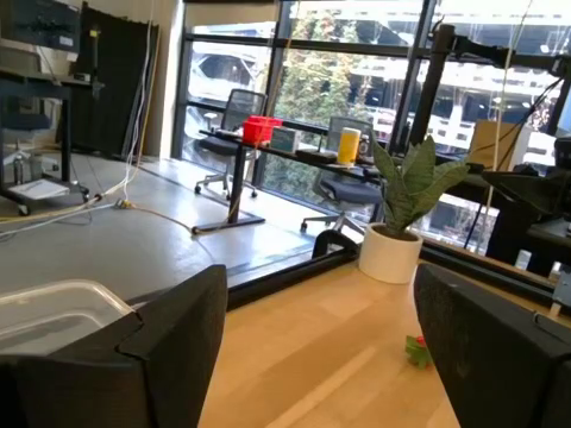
Which would the camera see as farther away: the spot at pixel (226,144) or the spot at pixel (237,105)?
Answer: The spot at pixel (237,105).
Please give distance of the spot at pixel (93,41) from the spot at pixel (282,250). In meters, please.
Answer: 2.13 m.
If I'm looking through this camera, how far away is the spot at pixel (267,124), in meters?
Answer: 2.67 m.
Checking: how far is the spot at pixel (282,250) from my camera right now, in meters?
Answer: 3.08 m.
How far away from the viewer does the spot at pixel (12,307) sit, in meters?
Answer: 0.28 m.
Which one's further back, the spot at pixel (93,41) or the spot at pixel (107,264)?
Answer: The spot at pixel (93,41).
What distance is there between the spot at pixel (107,264) and the spot at pixel (237,105), in meters?
Answer: 2.55 m.
What's the as-the-crow-flies distance from the spot at pixel (12,307) to the spot at pixel (226,144), in meters?
Answer: 3.10 m.
